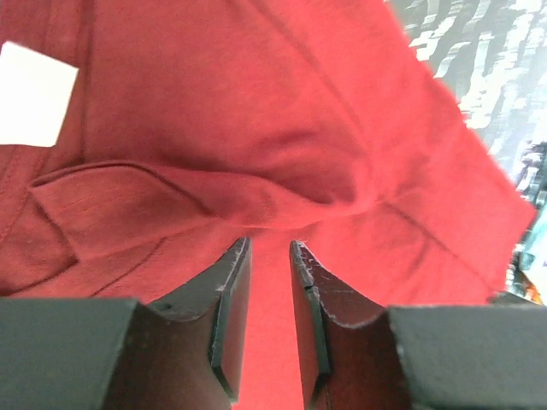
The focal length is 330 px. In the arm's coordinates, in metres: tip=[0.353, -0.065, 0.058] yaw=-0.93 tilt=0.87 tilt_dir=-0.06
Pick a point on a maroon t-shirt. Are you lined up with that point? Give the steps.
Maroon t-shirt: pixel (276, 123)
Going straight down, the gripper lands at: (219, 225)
Offset right in the image ≈ 0.035 m
Offset up in the image ≈ 0.056 m
Image right, in the arm's axes = (cos(yaw), sin(yaw)) = (cos(-0.93), sin(-0.93)) = (0.598, -0.802)
Image up, in the arm's axes = (-sin(yaw), cos(yaw)) = (0.802, 0.598)
Move = offset right · image right + offset up · image up = 0.035 · (0.598, -0.802) + 0.056 · (0.802, 0.598) = (0.066, 0.005) m
Target = tip + move = (0.353, -0.065) + (0.066, 0.005) = (0.419, -0.060) m
Length of the move = √(0.066² + 0.005²) = 0.066 m
Lined up (within 0.02 m)? 0.066 ≥ 0.02, so no
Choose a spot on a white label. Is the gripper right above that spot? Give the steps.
White label: pixel (37, 83)
Going straight down, the gripper lands at: (219, 225)
Offset right in the image ≈ -0.076 m
Offset up in the image ≈ 0.068 m
Image right, in the arm's axes = (cos(yaw), sin(yaw)) = (cos(-0.93), sin(-0.93)) = (0.598, -0.802)
Image up, in the arm's axes = (-sin(yaw), cos(yaw)) = (0.802, 0.598)
Move = offset right · image right + offset up · image up = -0.076 · (0.598, -0.802) + 0.068 · (0.802, 0.598) = (0.009, 0.102) m
Target = tip + move = (0.353, -0.065) + (0.009, 0.102) = (0.362, 0.037) m
Length of the move = √(0.009² + 0.102²) = 0.102 m
Lined up (within 0.02 m)? 0.102 ≥ 0.02, so no
